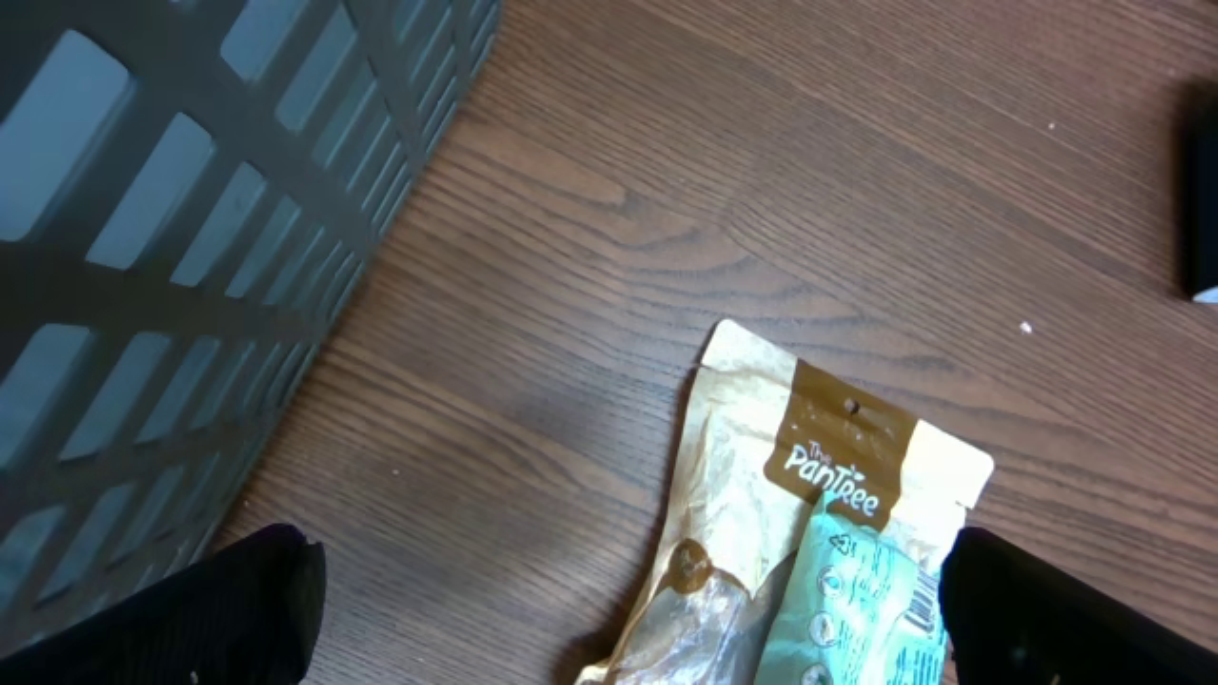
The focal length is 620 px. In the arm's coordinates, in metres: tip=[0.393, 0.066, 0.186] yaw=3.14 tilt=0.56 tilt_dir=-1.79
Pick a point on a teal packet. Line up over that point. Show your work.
Teal packet: at (857, 630)
Spot straight below the gripper: (552, 453)
Error right in the image ≈ 0.121 m
Error up in the image ≈ -0.068 m
Image right, in the arm's axes = (cos(yaw), sin(yaw)) = (cos(3.14), sin(3.14)) = (-1.000, 0.002)
Image up, in the arm's axes = (-sin(yaw), cos(yaw)) = (-0.002, -1.000)
Move = error right · image right + error up · image up = 0.121 · (-1.000, 0.002) + (-0.068) · (-0.002, -1.000) = (-0.121, 0.068) m
New position = tip + move = (0.393, 0.066) + (-0.121, 0.068) = (0.272, 0.134) m
Distance to move = √((-0.121)² + 0.068²) = 0.139 m
Lined up to begin with (within 0.02 m)? 0.139 ≥ 0.02, so no
